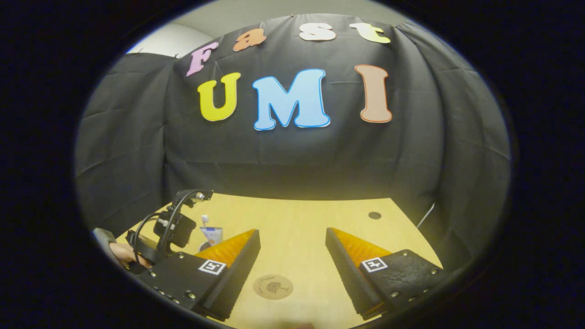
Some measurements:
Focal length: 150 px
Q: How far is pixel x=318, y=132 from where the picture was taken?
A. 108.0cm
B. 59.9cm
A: B. 59.9cm
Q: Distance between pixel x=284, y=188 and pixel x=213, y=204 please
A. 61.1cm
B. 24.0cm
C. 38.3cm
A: C. 38.3cm
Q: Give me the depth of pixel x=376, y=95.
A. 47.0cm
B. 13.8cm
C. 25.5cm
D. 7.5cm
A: A. 47.0cm
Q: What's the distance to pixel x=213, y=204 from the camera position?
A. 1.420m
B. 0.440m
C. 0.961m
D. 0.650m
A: D. 0.650m
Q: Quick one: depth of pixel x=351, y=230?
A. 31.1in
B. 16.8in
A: B. 16.8in
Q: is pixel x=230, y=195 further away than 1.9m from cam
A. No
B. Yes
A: A. No
